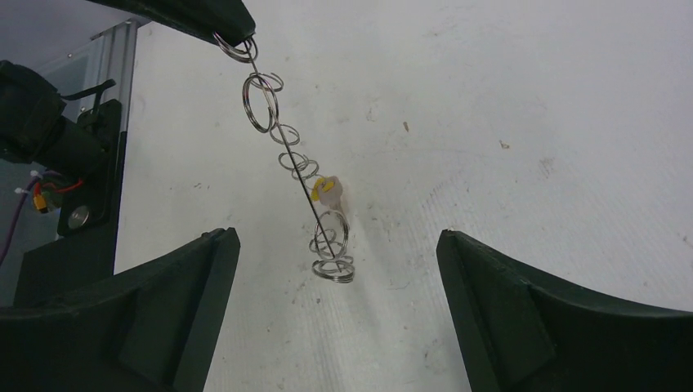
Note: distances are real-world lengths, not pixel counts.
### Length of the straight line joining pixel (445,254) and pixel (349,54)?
13.3 inches

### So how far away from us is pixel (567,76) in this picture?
12.7 inches

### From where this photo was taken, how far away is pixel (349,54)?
16.4 inches

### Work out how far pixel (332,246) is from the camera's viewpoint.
12.6 inches

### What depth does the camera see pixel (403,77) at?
14.9 inches

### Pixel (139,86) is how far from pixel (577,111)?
21.8 inches

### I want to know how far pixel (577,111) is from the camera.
12.0 inches

